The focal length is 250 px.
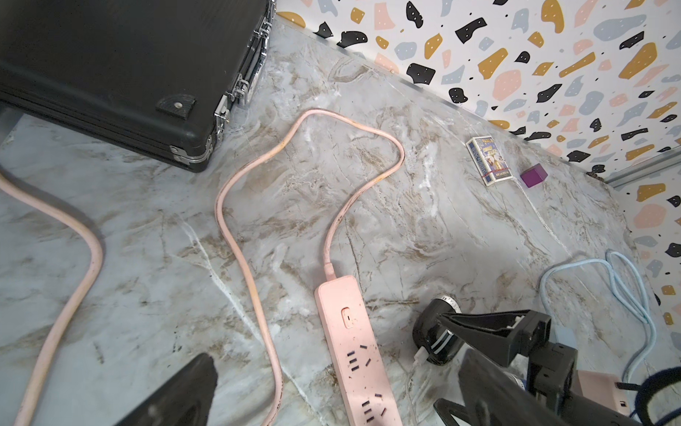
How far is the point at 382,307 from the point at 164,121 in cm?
27.9

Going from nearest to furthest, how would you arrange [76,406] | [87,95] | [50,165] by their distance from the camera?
[76,406] < [87,95] < [50,165]

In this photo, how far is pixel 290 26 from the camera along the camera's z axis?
0.414 m

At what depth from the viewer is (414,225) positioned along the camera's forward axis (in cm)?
35.9

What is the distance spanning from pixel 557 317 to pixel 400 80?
475 millimetres

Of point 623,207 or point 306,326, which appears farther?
point 623,207

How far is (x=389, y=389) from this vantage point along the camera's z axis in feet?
0.760

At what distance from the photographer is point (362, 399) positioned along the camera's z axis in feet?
0.724

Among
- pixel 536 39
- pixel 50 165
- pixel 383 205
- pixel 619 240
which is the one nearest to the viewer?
pixel 50 165

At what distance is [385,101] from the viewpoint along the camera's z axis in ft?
1.411

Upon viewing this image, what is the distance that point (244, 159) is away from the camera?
291mm

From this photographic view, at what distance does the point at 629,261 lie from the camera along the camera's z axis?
1.862 feet

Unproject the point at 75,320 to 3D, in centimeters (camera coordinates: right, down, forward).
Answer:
(-20.9, 7.9, 18.7)

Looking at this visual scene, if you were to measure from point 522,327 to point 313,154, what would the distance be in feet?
0.908

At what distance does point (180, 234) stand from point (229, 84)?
0.148 metres

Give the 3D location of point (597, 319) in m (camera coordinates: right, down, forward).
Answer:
(0.470, 0.183, 0.449)

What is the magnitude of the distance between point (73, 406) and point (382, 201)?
1.125 feet

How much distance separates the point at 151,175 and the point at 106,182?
0.036 meters

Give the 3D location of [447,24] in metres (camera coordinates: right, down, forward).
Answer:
(0.176, -0.288, 0.419)

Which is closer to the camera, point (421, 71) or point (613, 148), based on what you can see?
point (421, 71)

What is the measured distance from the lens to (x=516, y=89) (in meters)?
0.510

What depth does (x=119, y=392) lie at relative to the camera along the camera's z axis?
0.181 metres
